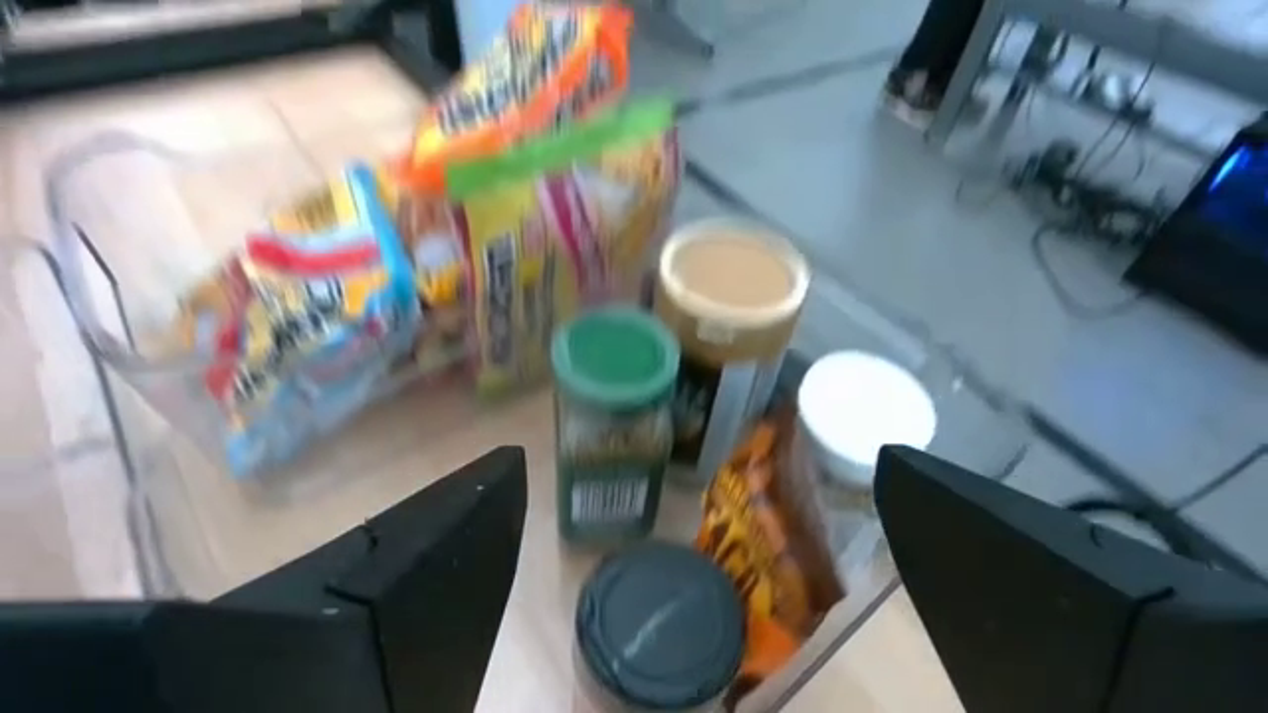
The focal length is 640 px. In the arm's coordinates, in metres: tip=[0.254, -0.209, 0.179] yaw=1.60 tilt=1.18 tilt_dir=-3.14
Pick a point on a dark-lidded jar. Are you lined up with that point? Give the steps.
Dark-lidded jar: at (654, 624)
Where the gripper would land if lowered vertically: (657, 649)
Gap right in the image ≈ -0.001 m
Gap up in the image ≈ 0.006 m
Image right, in the arm's axes = (cos(yaw), sin(yaw)) = (cos(1.60), sin(1.60)) = (-0.029, 1.000)
Image up, in the arm's axes = (-sin(yaw), cos(yaw)) = (-1.000, -0.029)
Move = gap right × image right + gap up × image up = -0.001 × (-0.029, 1.000) + 0.006 × (-1.000, -0.029) = (-0.006, -0.001) m
Target = tip + move = (0.254, -0.209) + (-0.006, -0.001) = (0.248, -0.210) m
Length of the move = √((-0.006)² + (-0.001)²) = 0.006 m
Lined up (within 0.02 m)? 0.006 < 0.02, so yes
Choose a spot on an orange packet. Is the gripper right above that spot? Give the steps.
Orange packet: at (761, 521)
Where the gripper would land if lowered vertically: (657, 649)
Gap right in the image ≈ 0.032 m
Gap up in the image ≈ 0.040 m
Image right, in the arm's axes = (cos(yaw), sin(yaw)) = (cos(1.60), sin(1.60)) = (-0.029, 1.000)
Image up, in the arm's axes = (-sin(yaw), cos(yaw)) = (-1.000, -0.029)
Move = gap right × image right + gap up × image up = 0.032 × (-0.029, 1.000) + 0.040 × (-1.000, -0.029) = (-0.041, 0.031) m
Target = tip + move = (0.254, -0.209) + (-0.041, 0.031) = (0.213, -0.178) m
Length of the move = √((-0.041)² + 0.031²) = 0.051 m
Lined up (within 0.02 m)? 0.051 ≥ 0.02, so no
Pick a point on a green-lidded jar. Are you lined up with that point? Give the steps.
Green-lidded jar: at (617, 418)
Where the gripper would land if lowered vertically: (657, 649)
Gap right in the image ≈ -0.012 m
Gap up in the image ≈ 0.079 m
Image right, in the arm's axes = (cos(yaw), sin(yaw)) = (cos(1.60), sin(1.60)) = (-0.029, 1.000)
Image up, in the arm's axes = (-sin(yaw), cos(yaw)) = (-1.000, -0.029)
Move = gap right × image right + gap up × image up = -0.012 × (-0.029, 1.000) + 0.079 × (-1.000, -0.029) = (-0.079, -0.014) m
Target = tip + move = (0.254, -0.209) + (-0.079, -0.014) = (0.175, -0.223) m
Length of the move = √((-0.079)² + (-0.014)²) = 0.080 m
Lined up (within 0.02 m)? 0.080 ≥ 0.02, so no
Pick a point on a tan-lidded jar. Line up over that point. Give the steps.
Tan-lidded jar: at (730, 300)
Where the gripper would land if lowered vertically: (657, 649)
Gap right in the image ≈ 0.029 m
Gap up in the image ≈ 0.125 m
Image right, in the arm's axes = (cos(yaw), sin(yaw)) = (cos(1.60), sin(1.60)) = (-0.029, 1.000)
Image up, in the arm's axes = (-sin(yaw), cos(yaw)) = (-1.000, -0.029)
Move = gap right × image right + gap up × image up = 0.029 × (-0.029, 1.000) + 0.125 × (-1.000, -0.029) = (-0.126, 0.025) m
Target = tip + move = (0.254, -0.209) + (-0.126, 0.025) = (0.128, -0.184) m
Length of the move = √((-0.126)² + 0.025²) = 0.128 m
Lined up before moving (within 0.02 m)? 0.128 ≥ 0.02, so no
